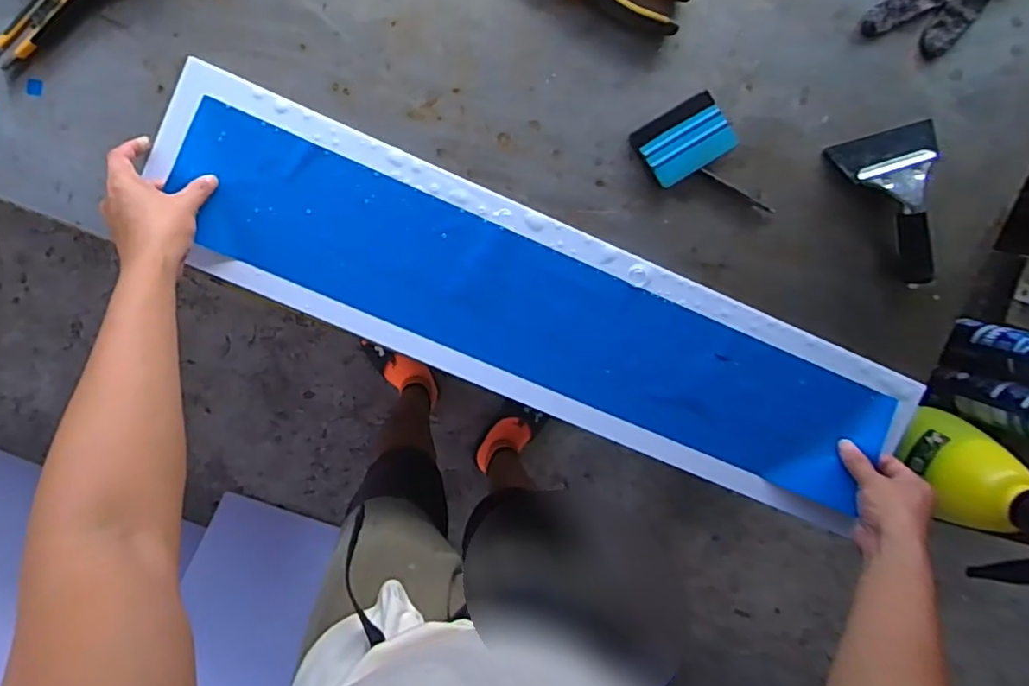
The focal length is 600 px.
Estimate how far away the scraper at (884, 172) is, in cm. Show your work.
Opposite edges: (908, 123), (908, 284)
Actual size ≈ 18.0 cm
Size in the image = 284 - 123 = 161 px
Distance = focal length * actual size / size in the image = 600 * 18.0 / 161 = 67.1 cm
